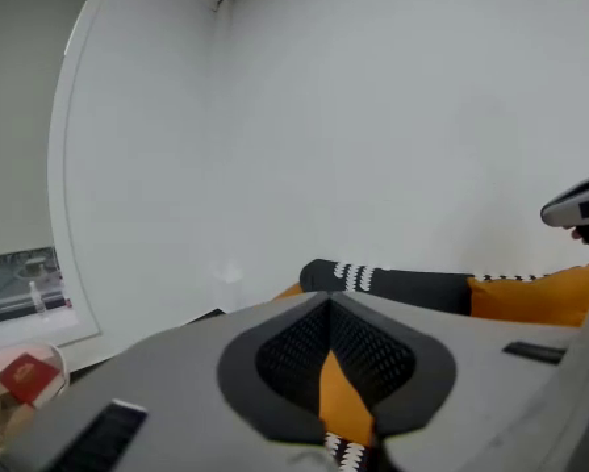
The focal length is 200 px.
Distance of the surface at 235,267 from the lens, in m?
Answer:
1.366 m.
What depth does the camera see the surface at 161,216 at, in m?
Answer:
1.153 m.
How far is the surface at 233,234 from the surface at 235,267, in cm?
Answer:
23.2 cm.
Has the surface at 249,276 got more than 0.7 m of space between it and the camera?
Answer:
Yes.
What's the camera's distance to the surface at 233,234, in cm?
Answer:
131.1 cm.
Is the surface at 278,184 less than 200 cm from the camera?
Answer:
Yes.
